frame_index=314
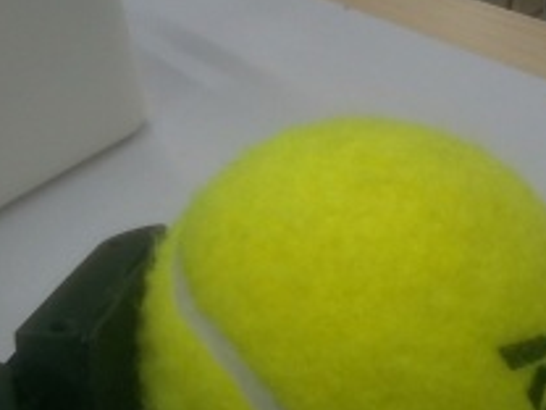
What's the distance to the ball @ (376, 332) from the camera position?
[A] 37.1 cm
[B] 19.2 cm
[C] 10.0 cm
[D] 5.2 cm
[D] 5.2 cm
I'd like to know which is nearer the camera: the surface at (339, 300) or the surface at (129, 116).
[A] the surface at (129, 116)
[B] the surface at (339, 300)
[B] the surface at (339, 300)
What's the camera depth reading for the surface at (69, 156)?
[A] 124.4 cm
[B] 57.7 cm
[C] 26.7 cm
[C] 26.7 cm
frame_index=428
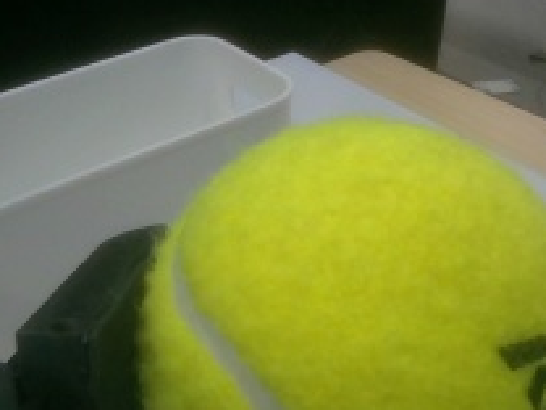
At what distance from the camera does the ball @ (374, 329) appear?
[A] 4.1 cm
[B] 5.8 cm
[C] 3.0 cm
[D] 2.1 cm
[B] 5.8 cm
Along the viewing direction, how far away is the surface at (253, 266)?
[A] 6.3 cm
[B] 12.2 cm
[A] 6.3 cm
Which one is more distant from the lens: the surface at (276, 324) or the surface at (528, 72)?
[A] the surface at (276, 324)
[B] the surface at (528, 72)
[B] the surface at (528, 72)
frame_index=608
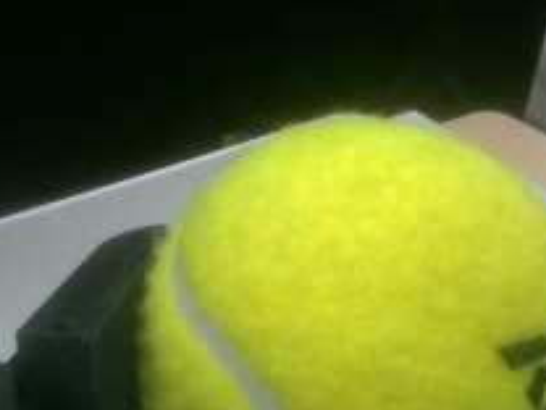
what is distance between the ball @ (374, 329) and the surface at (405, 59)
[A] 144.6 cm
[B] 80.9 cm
[A] 144.6 cm
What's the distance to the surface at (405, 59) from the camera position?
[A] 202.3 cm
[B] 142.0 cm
[B] 142.0 cm
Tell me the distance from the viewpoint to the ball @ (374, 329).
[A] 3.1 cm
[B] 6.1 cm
[B] 6.1 cm
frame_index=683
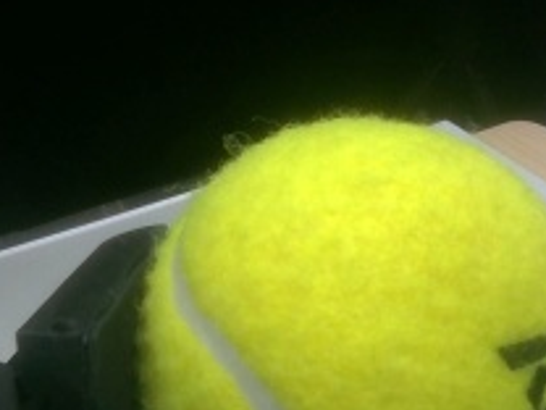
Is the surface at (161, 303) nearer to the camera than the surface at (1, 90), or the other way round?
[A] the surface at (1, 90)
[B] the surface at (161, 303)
[B] the surface at (161, 303)
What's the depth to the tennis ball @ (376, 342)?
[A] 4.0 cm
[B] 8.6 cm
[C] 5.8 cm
[C] 5.8 cm
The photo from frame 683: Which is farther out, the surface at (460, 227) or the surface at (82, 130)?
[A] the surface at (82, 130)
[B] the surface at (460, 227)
[A] the surface at (82, 130)
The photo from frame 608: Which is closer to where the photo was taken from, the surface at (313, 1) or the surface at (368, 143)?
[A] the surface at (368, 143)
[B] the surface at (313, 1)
[A] the surface at (368, 143)
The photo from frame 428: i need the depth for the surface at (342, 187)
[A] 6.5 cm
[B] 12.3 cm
[A] 6.5 cm
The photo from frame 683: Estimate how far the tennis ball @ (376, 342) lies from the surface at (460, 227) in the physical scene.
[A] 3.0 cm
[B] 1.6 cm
[B] 1.6 cm
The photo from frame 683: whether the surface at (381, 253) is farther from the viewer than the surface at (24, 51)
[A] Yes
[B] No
[B] No
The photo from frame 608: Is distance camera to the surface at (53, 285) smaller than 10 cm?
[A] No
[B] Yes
[A] No
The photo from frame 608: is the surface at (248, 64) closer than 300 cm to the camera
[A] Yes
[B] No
[A] Yes
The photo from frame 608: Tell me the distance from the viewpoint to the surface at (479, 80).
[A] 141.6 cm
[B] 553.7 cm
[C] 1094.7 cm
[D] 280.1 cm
[A] 141.6 cm
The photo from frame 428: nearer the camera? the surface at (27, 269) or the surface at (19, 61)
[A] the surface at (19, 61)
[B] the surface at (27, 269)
[B] the surface at (27, 269)
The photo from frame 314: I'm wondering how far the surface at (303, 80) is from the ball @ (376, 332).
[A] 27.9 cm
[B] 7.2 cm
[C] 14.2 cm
[A] 27.9 cm
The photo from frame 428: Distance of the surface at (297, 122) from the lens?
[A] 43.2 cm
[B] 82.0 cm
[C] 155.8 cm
[A] 43.2 cm
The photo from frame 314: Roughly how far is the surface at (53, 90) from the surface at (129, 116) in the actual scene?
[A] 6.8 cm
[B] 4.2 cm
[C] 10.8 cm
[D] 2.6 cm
[B] 4.2 cm
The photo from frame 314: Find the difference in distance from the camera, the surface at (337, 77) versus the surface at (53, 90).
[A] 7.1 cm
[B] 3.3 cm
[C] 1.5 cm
[A] 7.1 cm
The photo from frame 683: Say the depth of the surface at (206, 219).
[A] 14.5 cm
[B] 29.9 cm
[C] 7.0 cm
[C] 7.0 cm
